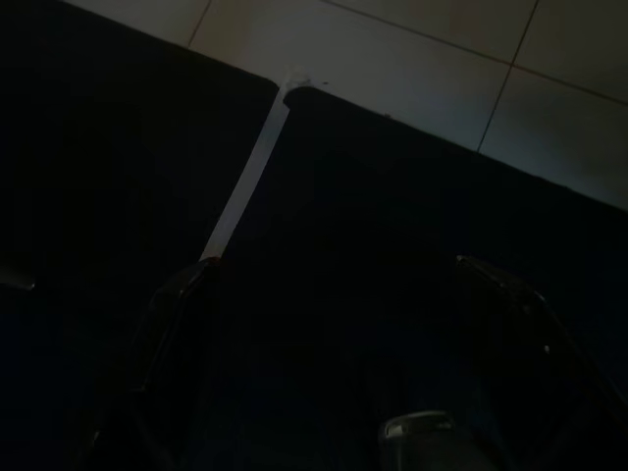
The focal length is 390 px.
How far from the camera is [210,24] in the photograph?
2.399ft

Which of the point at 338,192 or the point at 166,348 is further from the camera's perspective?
the point at 338,192

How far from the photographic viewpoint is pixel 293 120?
2.256ft

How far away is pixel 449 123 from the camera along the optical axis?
26.68 inches

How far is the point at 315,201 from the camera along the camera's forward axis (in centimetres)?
66.3

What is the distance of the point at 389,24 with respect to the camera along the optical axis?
714 millimetres

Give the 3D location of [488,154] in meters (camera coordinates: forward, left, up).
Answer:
(0.665, -0.292, 0.135)

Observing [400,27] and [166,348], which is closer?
[166,348]

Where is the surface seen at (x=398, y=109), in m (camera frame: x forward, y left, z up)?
(0.684, -0.145, 0.217)

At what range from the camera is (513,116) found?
676mm

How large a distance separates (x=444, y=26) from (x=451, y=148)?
236 mm

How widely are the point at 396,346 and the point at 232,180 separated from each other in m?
0.39

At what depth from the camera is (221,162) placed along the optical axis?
0.68 meters

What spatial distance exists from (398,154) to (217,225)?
1.082 ft

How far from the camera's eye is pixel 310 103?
27.21 inches

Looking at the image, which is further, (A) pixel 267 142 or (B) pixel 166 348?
(A) pixel 267 142

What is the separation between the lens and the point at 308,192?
2.184 feet

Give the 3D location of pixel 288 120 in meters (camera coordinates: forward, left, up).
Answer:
(0.688, 0.046, 0.199)

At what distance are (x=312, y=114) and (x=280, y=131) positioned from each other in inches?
2.54

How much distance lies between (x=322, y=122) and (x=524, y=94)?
14.00 inches

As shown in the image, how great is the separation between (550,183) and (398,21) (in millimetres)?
393
